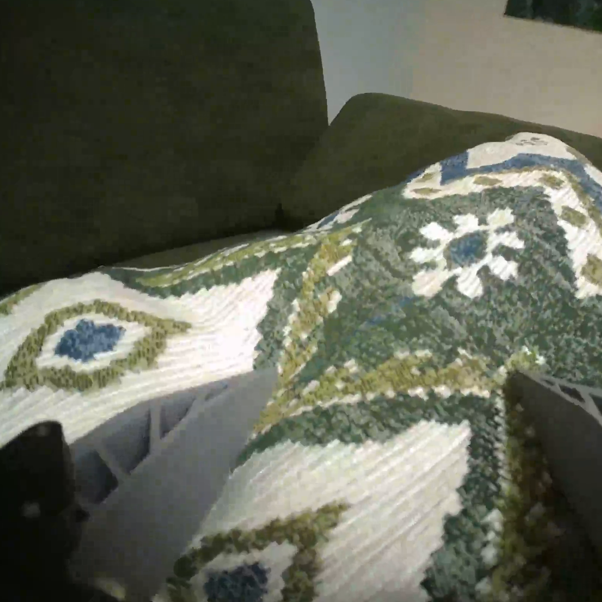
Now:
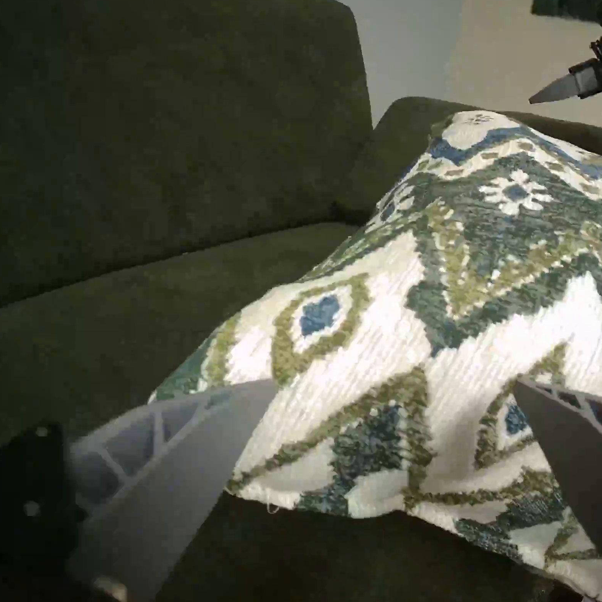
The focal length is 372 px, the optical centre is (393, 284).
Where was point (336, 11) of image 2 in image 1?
out of view
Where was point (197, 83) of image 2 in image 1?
[114, 68]
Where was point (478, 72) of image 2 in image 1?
[448, 75]
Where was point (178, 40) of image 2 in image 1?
[98, 21]
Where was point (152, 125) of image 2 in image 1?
[57, 116]
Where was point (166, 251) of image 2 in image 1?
[72, 263]
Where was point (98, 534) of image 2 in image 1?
on the gripper
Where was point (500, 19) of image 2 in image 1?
[472, 21]
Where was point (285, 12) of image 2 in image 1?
out of view
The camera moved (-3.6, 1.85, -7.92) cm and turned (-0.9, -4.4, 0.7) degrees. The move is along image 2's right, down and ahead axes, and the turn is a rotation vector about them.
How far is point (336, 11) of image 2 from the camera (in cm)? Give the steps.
In image 1: out of view, so can't triangulate
Depth ≈ 71.3 cm
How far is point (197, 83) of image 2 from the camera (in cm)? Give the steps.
In image 1: (114, 68)
Lens distortion: too large to triangulate
Depth ≈ 49.3 cm
